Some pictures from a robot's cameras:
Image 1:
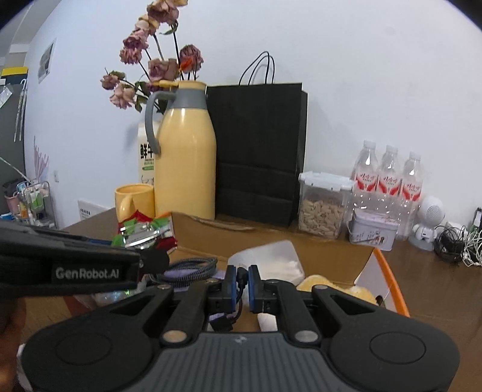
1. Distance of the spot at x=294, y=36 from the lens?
The estimated depth of the spot at x=294, y=36 from the camera is 453 mm.
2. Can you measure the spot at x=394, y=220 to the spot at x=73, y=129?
distance from the spot at x=394, y=220 to the spot at x=73, y=129 is roughly 1506 mm
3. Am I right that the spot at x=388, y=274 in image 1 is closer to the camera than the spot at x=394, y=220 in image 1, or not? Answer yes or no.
Yes
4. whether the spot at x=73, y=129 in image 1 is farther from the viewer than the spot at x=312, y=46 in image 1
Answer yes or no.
Yes
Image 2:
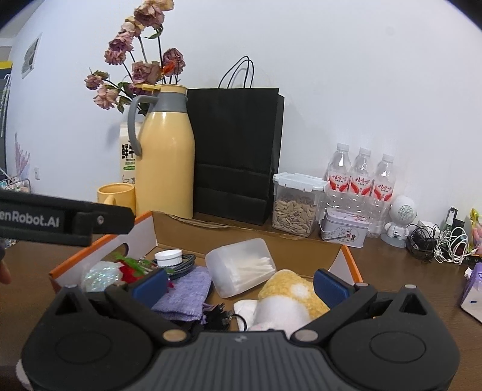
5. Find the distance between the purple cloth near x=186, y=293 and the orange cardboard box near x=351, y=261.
Taking depth into account, the purple cloth near x=186, y=293 and the orange cardboard box near x=351, y=261 are 210 mm apart.
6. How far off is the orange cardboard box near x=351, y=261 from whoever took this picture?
Measured from the camera, the orange cardboard box near x=351, y=261 is 268 mm away.
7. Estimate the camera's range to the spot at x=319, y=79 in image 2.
The z-distance from the camera to the spot at x=319, y=79 in image 2 is 493 mm.
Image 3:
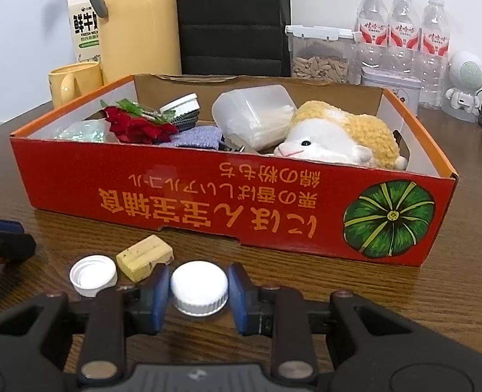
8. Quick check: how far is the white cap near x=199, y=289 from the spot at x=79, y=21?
A straight line from the white cap near x=199, y=289 to the spot at x=79, y=21 would be 630 mm long.
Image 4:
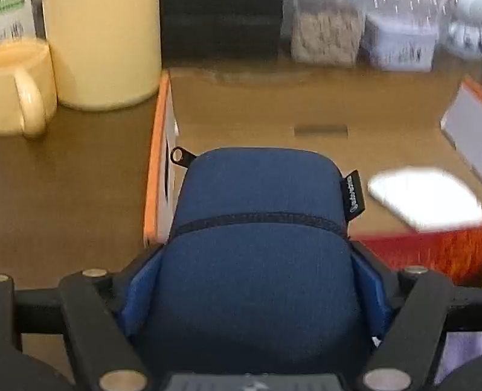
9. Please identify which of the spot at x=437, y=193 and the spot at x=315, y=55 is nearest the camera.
Comparing how far the spot at x=437, y=193 and the spot at x=315, y=55 are from the camera, the nearer is the spot at x=437, y=193.
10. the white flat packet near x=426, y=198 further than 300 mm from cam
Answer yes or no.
Yes
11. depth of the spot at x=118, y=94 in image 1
Along the camera's viewing axis, the spot at x=118, y=94 in image 1 is 449 mm out.
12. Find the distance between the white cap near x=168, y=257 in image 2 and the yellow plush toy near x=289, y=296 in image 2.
A straight line from the white cap near x=168, y=257 in image 2 to the yellow plush toy near x=289, y=296 in image 2 would be 169 mm long.
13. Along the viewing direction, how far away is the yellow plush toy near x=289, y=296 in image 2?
The camera is separated from the yellow plush toy near x=289, y=296 in image 2 by 205 mm.
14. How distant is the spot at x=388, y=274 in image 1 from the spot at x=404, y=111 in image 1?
Going straight from the spot at x=404, y=111 in image 1 to the spot at x=388, y=274 in image 1 covers 462 mm.
